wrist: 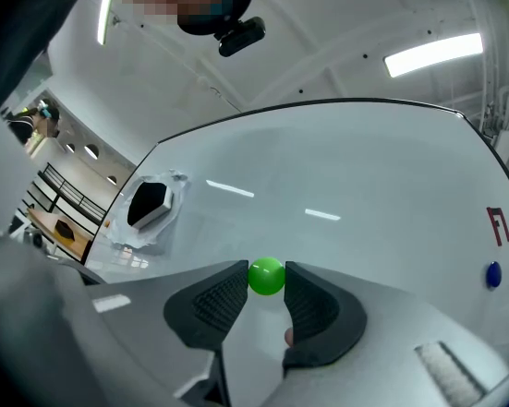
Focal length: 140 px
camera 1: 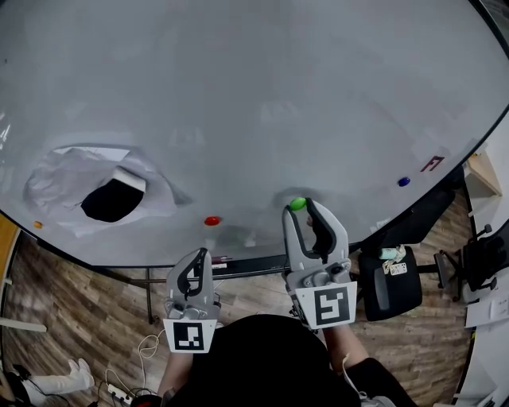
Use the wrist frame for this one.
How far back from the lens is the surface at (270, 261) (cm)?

11.1 centimeters

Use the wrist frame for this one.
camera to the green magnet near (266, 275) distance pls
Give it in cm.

10.5 centimeters

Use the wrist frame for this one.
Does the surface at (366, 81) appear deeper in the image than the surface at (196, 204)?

Yep

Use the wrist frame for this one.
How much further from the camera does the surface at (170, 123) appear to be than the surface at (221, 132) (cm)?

174.6 centimeters

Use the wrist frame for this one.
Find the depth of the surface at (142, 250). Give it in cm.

22.4 centimeters

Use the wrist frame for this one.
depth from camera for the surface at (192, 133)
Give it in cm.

46.7 centimeters

